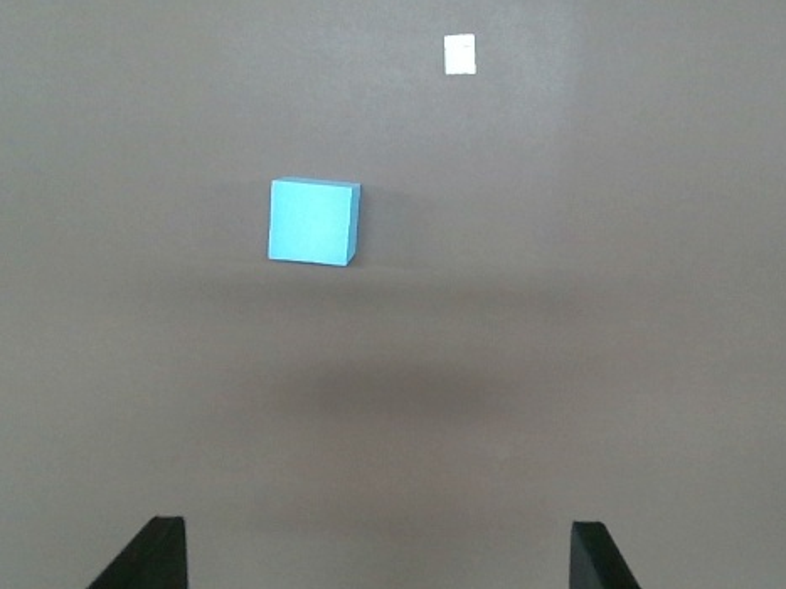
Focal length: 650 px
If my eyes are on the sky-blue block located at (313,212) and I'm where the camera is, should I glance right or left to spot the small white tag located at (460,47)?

Right

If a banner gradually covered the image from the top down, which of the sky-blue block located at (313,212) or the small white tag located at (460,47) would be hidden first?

The small white tag

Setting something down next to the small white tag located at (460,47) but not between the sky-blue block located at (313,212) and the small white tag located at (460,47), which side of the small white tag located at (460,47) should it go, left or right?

Right

